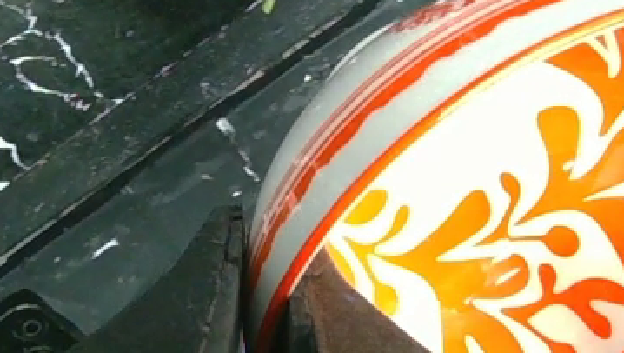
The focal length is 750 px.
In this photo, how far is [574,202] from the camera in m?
0.177

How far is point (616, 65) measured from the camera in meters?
0.152

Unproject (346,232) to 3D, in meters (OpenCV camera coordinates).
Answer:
(0.007, 0.012, 0.165)

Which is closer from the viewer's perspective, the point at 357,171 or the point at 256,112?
the point at 357,171

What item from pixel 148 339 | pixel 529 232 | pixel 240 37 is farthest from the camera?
pixel 240 37

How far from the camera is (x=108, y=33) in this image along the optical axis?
0.935ft

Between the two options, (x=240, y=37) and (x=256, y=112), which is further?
(x=256, y=112)

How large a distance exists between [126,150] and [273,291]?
0.745 feet

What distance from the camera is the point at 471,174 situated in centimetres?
17.3

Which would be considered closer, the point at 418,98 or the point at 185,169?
the point at 418,98

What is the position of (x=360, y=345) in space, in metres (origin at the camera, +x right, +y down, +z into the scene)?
(0.005, 0.018, 0.084)

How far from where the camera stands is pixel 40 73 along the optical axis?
28.2cm

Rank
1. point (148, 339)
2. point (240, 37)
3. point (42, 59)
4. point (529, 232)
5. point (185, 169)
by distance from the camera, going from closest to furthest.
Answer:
point (148, 339) < point (529, 232) < point (42, 59) < point (240, 37) < point (185, 169)

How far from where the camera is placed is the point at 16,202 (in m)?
0.308

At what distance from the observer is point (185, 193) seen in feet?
1.124

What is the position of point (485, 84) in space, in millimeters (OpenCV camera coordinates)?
(23, -12, 99)

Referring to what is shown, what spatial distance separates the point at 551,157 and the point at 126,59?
0.182 m

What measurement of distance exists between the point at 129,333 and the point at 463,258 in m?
0.111

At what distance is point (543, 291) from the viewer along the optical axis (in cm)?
18.0

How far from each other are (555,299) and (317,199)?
9.9 centimetres

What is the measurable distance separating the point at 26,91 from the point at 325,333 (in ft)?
0.757

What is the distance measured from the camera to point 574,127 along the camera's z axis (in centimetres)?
16.7

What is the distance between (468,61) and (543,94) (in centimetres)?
6.6
